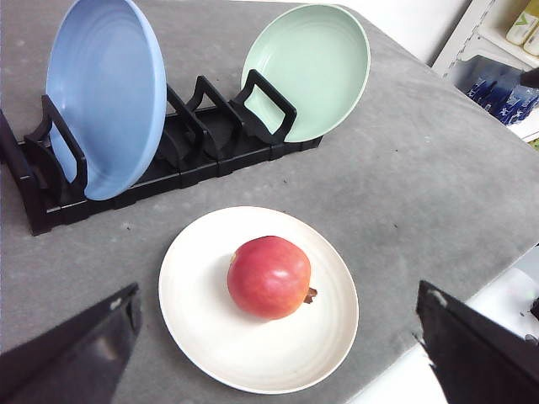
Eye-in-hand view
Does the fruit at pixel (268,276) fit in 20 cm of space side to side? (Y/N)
Y.
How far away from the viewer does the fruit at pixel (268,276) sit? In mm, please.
~343 mm.
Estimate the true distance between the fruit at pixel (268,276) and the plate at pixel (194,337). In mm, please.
~88 mm.
